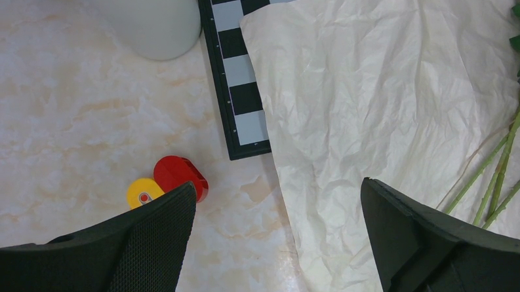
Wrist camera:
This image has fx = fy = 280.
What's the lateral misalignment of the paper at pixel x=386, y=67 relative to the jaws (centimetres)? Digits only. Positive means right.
+11.9
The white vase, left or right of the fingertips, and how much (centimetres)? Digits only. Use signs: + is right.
-12.7
